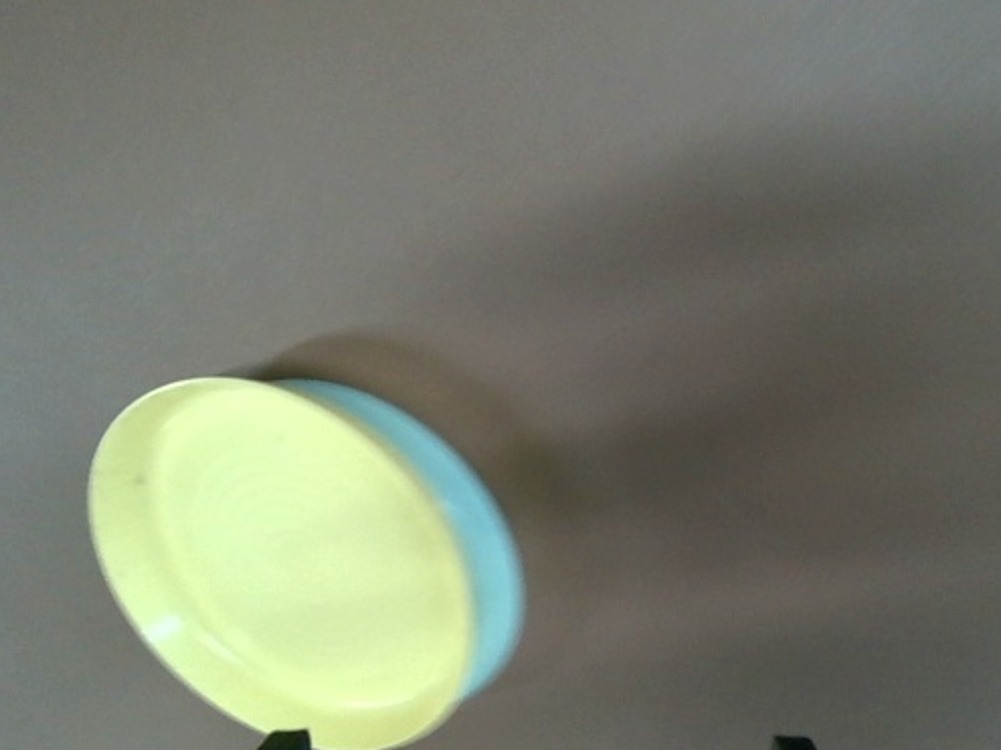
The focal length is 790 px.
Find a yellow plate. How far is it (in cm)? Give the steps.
Location: (278, 554)
Opposite edges: (129, 406), (442, 719)
Span in the image = sqrt((442 - 129)^2 + (719 - 406)^2) = 443 px
Physical span: about 17.7 cm
Depth = focal length * physical span / span in the image = 790 * 17.7 / 443 = 31.6 cm
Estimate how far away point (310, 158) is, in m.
0.289
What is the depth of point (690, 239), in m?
0.265
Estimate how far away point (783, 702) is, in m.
0.334
